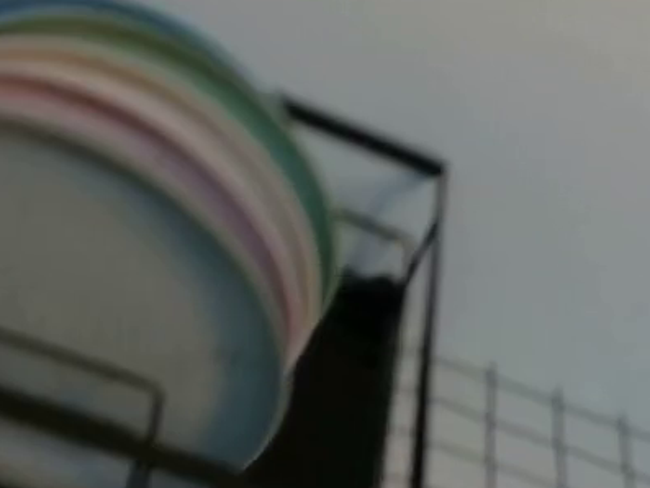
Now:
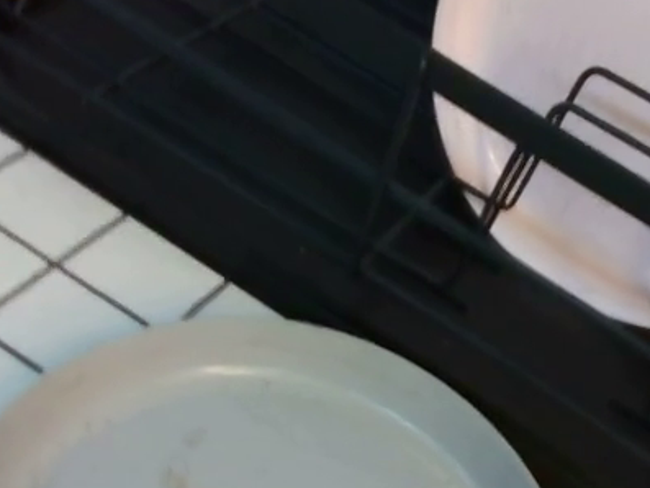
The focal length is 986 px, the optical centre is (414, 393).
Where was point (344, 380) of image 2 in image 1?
out of view
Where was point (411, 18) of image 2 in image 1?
out of view
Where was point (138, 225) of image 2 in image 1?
out of view
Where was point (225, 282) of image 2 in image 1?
out of view
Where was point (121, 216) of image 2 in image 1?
out of view
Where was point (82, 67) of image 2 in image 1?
out of view
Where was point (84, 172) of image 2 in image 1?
out of view
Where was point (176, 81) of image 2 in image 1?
out of view
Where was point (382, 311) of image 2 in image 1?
out of view
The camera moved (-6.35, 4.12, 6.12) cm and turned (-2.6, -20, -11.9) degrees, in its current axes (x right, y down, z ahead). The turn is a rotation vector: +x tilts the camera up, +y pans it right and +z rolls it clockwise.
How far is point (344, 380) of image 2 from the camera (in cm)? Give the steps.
In image 1: out of view, so can't triangulate
Depth by eye: about 35.6 cm
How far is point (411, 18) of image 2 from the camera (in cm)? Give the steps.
In image 1: out of view, so can't triangulate
Depth by eye: about 50.0 cm
